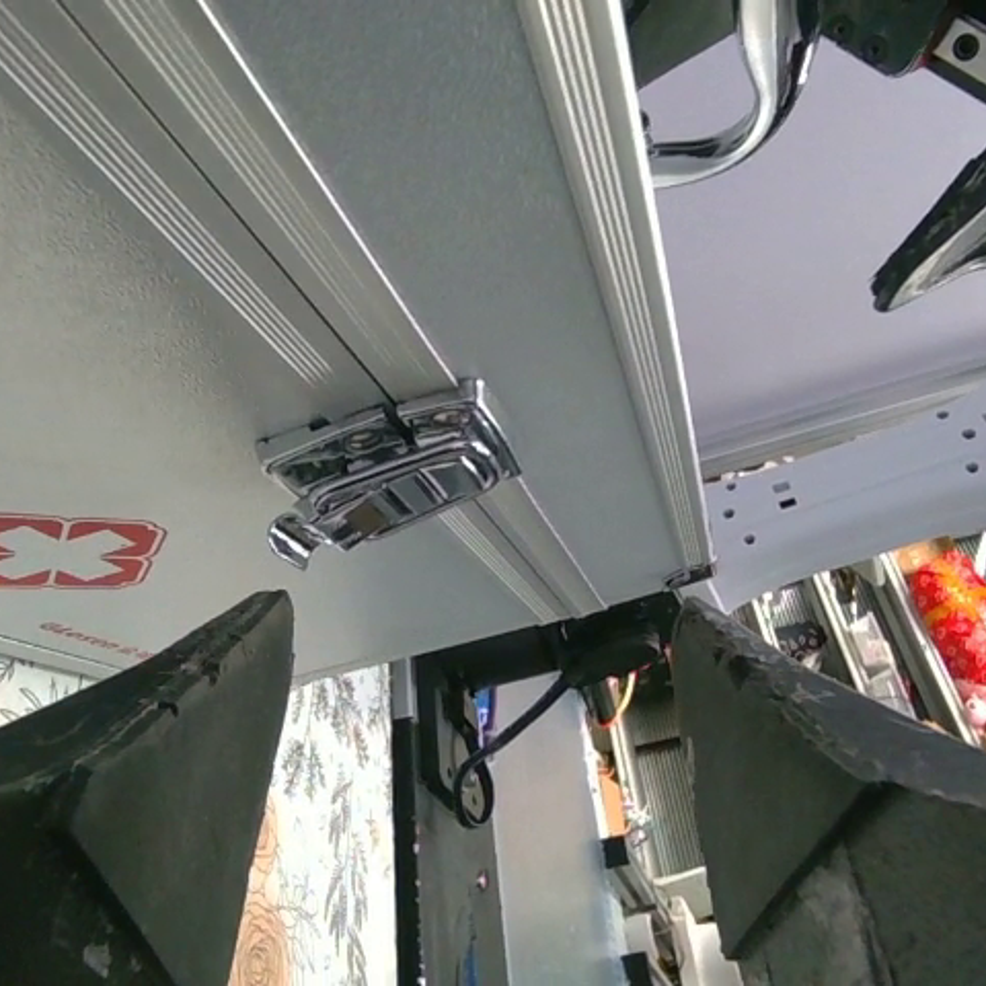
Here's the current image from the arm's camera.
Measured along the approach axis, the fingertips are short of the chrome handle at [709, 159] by 9.2 centimeters.
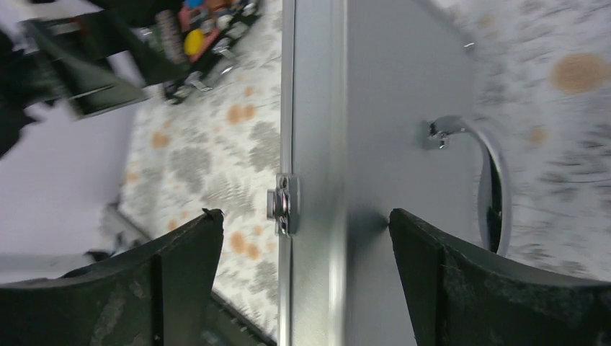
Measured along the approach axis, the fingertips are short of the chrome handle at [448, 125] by 7.2 centimeters.
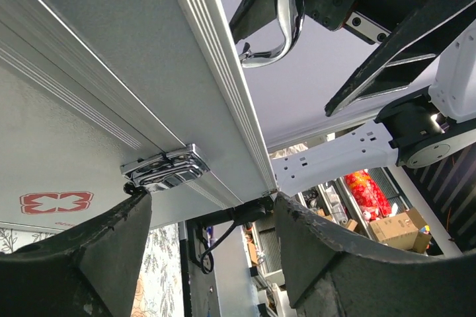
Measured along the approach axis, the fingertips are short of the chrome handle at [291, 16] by 7.7 centimeters.
